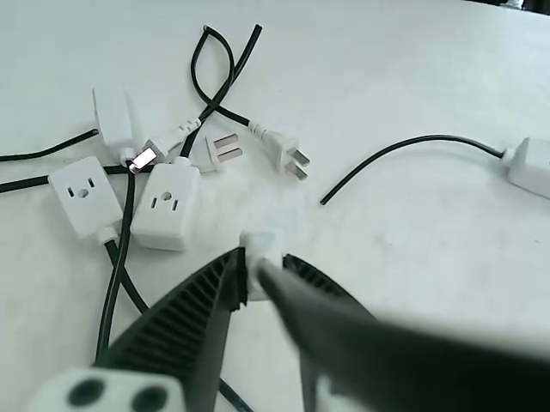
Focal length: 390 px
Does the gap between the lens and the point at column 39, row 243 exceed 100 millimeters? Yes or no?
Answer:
Yes
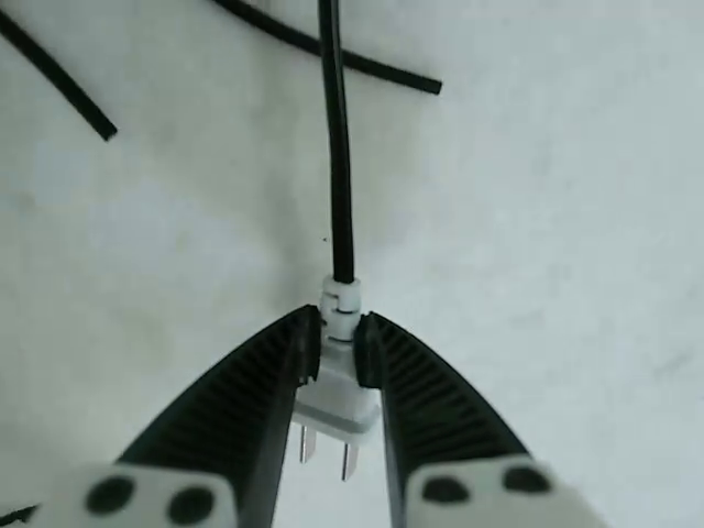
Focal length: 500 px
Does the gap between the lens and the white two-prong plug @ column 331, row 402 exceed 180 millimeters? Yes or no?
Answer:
No
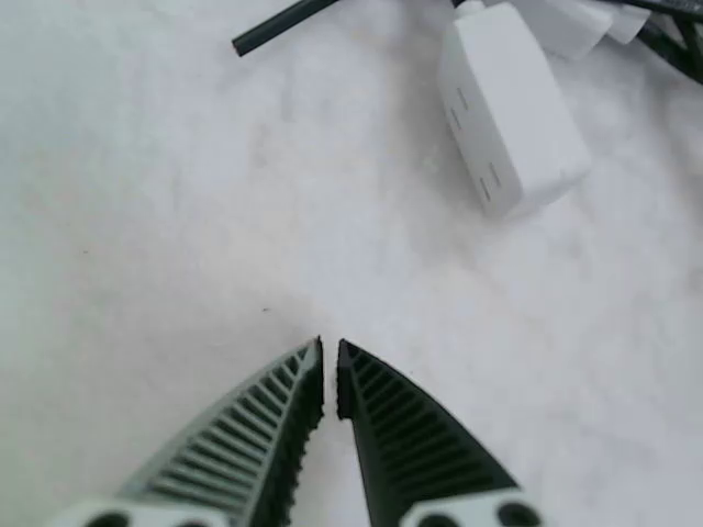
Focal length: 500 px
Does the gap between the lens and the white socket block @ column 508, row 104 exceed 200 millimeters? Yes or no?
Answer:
No
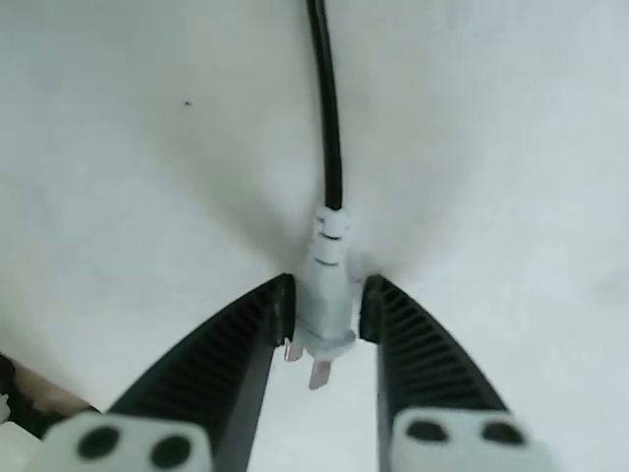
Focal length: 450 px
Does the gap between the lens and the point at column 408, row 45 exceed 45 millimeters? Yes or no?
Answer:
Yes
